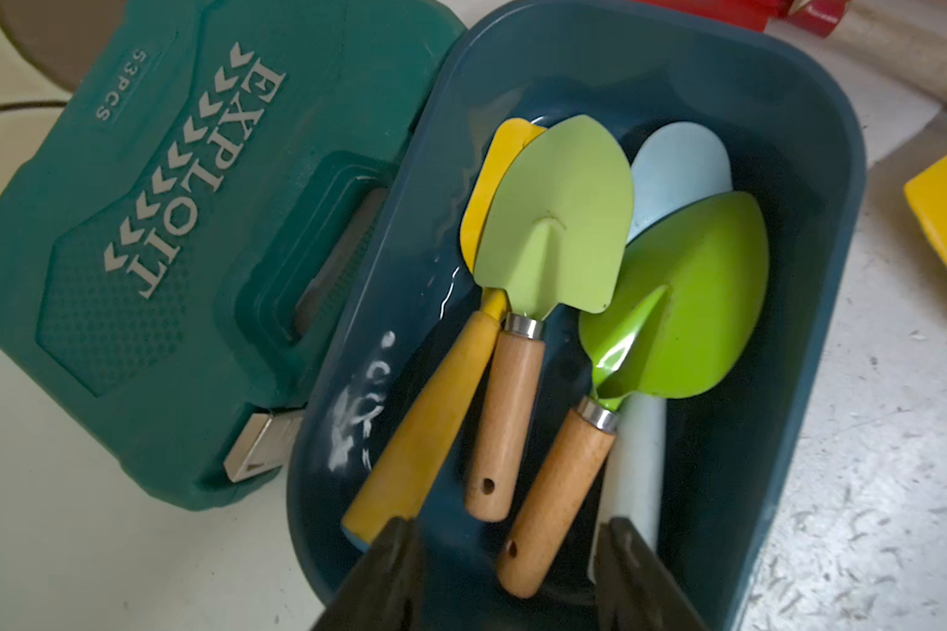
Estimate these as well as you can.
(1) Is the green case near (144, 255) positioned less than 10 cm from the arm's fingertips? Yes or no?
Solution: no
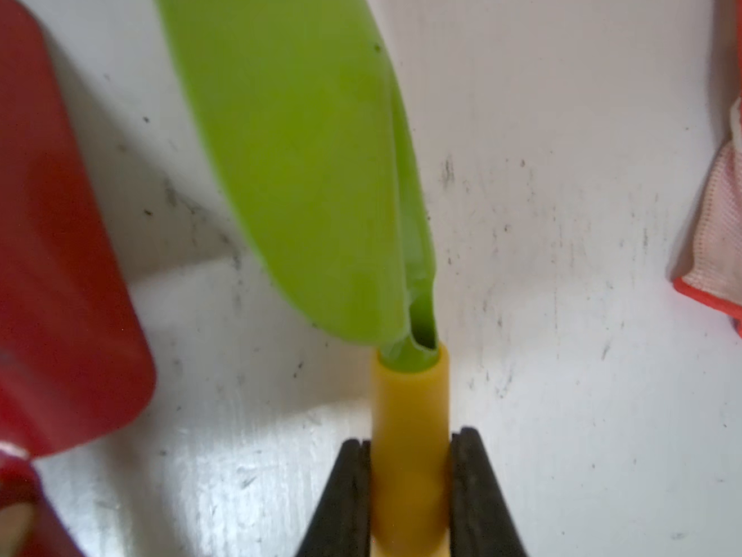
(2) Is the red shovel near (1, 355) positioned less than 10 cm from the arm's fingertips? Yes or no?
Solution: yes
